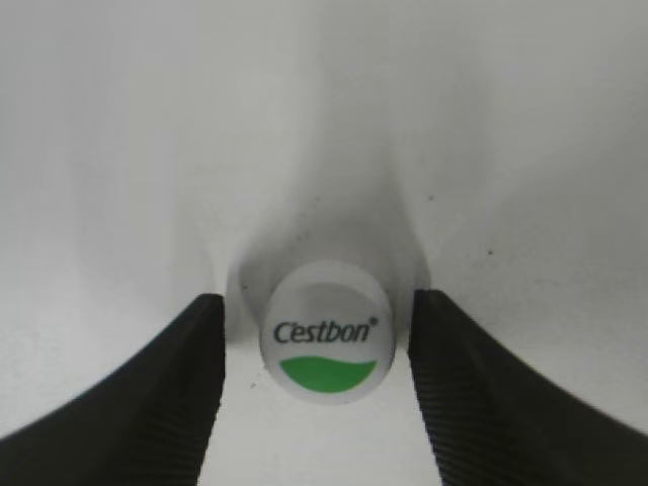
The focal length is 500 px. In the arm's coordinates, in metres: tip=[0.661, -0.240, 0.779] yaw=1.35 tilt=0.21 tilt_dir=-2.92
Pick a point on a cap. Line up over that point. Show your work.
Cap: pixel (324, 344)
Where the gripper would land: (321, 328)
Offset right in the picture ~ 0.002 m
Offset up in the picture ~ 0.007 m (measured parallel to the ground, though from here the point appears below the landing spot)
Picture right, in the arm's axes = (cos(yaw), sin(yaw)) = (cos(1.35), sin(1.35)) = (0.219, 0.976)
Picture up, in the arm's axes = (-sin(yaw), cos(yaw)) = (-0.976, 0.219)
Move = offset right * picture right + offset up * picture up = 0.002 * (0.219, 0.976) + 0.007 * (-0.976, 0.219) = (-0.006, 0.003) m
New position = tip + move = (0.661, -0.240) + (-0.006, 0.003) = (0.655, -0.237) m
Length of the move = sqrt((-0.006)**2 + 0.003**2) = 0.007 m
Lined up to begin with (within 0.02 m)? 0.007 < 0.02, so yes
